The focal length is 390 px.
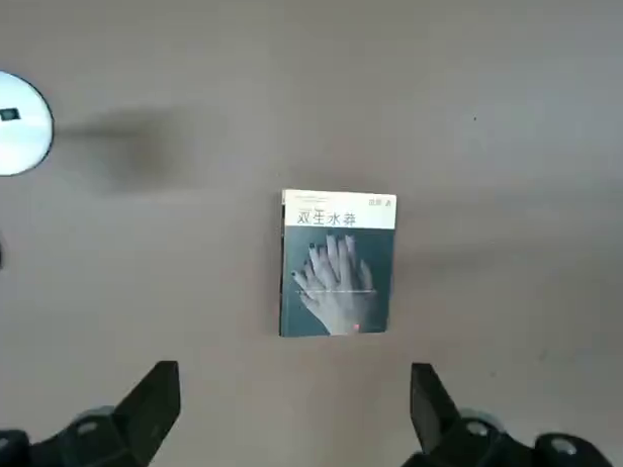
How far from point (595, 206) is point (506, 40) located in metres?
0.285

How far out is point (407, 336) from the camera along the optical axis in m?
0.613

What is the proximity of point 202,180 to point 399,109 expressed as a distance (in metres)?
0.303

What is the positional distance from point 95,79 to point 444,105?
494mm

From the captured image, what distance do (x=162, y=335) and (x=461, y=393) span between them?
48.6 cm

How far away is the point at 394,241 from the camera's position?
1.950ft

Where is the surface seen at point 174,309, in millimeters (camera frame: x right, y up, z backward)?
(-208, -116, -595)

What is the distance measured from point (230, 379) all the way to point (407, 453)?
12.51 inches

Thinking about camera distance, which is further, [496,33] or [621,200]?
[621,200]

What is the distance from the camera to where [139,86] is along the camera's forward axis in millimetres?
552

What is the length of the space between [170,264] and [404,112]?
0.409 m

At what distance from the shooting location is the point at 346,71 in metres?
0.557

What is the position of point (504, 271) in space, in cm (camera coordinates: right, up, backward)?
(30.0, -5.9, -60.2)

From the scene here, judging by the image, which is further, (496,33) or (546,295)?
(546,295)

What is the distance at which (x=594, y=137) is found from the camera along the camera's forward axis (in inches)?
22.79

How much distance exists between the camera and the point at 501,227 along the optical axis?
0.593 metres

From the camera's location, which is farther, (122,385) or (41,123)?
(122,385)

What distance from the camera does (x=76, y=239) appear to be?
578mm

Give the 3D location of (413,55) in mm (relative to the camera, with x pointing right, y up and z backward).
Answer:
(144, 253, -556)

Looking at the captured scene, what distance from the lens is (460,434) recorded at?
0.092 meters

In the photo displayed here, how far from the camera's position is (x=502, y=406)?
2.071ft
